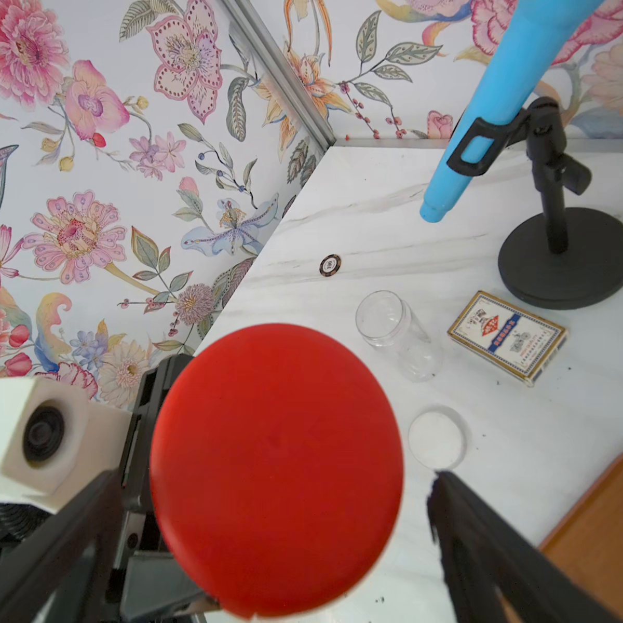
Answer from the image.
You point straight at the red lid after moving 0.001 m to the left and 0.016 m up.
For the TCP to aim directly at the blue toy microphone, the required in-plane correction is 0.149 m to the right and 0.091 m up.
The left-right offset of the card box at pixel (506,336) with respect to the end effector is 0.236 m to the right.
With respect to the gripper tips, the lateral displacement of the black stand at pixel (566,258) is 0.296 m to the right.
The card box is at a depth of 0.359 m.
